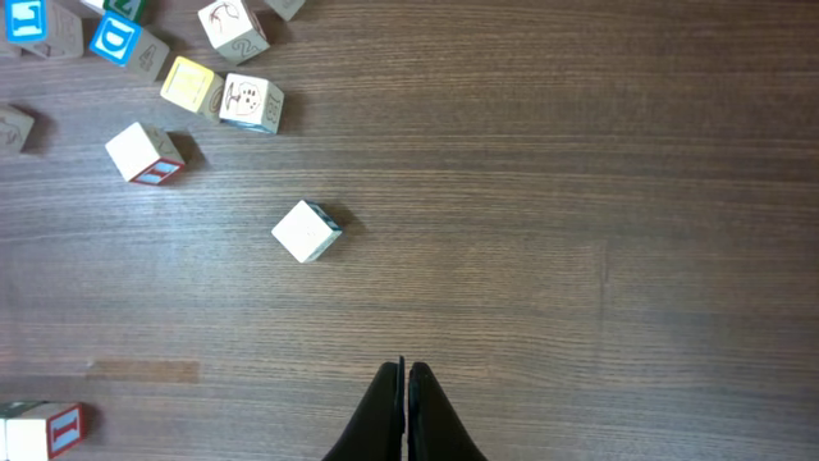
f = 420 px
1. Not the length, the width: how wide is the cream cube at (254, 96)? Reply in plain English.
Somewhere near 3.9 centimetres.
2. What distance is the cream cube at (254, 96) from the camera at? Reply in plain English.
Roughly 27.2 centimetres.
